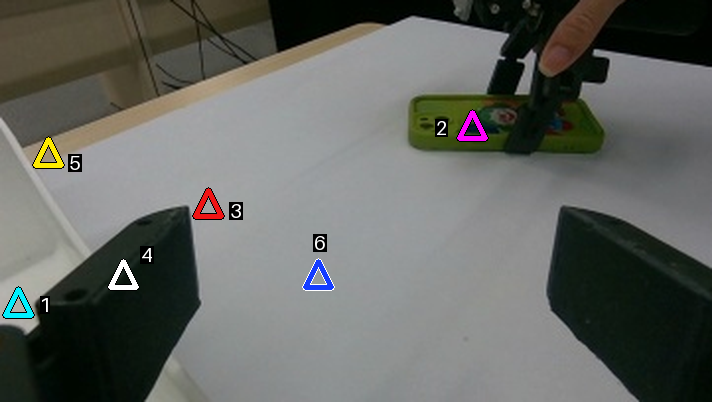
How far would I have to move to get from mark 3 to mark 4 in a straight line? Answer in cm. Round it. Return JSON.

{"result_cm": 24}

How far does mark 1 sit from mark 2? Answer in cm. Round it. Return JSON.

{"result_cm": 34}

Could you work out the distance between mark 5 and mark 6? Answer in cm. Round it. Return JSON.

{"result_cm": 33}

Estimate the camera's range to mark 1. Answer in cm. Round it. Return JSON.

{"result_cm": 23}

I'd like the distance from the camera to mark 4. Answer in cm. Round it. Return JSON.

{"result_cm": 7}

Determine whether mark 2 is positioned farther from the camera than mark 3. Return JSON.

{"result": true}

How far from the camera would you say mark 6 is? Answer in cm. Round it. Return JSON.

{"result_cm": 25}

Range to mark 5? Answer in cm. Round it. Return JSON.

{"result_cm": 40}

